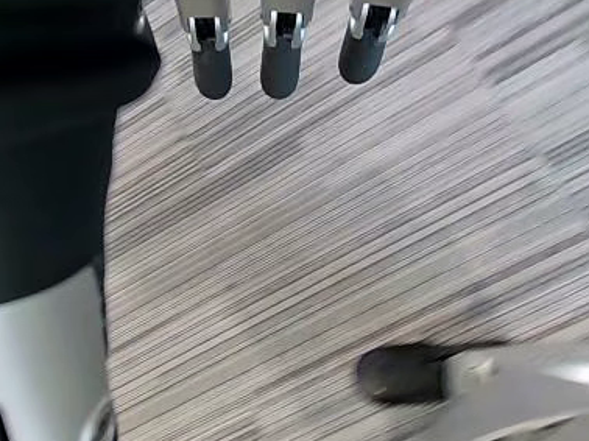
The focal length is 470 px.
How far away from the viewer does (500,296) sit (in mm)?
546

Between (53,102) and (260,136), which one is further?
(260,136)

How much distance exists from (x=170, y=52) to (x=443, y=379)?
54.7 cm

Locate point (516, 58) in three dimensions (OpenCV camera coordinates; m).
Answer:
(0.259, -0.191, 0.576)

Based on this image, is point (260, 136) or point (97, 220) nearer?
point (97, 220)

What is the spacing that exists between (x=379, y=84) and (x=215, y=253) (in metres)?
0.298

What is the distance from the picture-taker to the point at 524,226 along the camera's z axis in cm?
55.3

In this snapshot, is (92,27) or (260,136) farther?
(260,136)

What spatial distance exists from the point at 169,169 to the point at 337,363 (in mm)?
332

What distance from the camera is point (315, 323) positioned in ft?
1.877

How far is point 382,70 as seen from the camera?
601 mm

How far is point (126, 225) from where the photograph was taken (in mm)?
628

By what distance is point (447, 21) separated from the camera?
59.5cm

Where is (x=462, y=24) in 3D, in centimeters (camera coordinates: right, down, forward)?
(20.3, -24.1, 59.1)

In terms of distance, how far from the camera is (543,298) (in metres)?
0.540

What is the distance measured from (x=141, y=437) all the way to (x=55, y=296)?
60.4 cm

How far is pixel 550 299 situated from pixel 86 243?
56.8 cm

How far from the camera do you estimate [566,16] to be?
0.572 m

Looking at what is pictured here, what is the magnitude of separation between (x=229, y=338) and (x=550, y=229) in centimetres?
38.9

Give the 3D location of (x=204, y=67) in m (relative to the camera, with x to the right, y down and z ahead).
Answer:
(-0.034, -0.058, 0.175)

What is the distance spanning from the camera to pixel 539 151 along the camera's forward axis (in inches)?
22.04
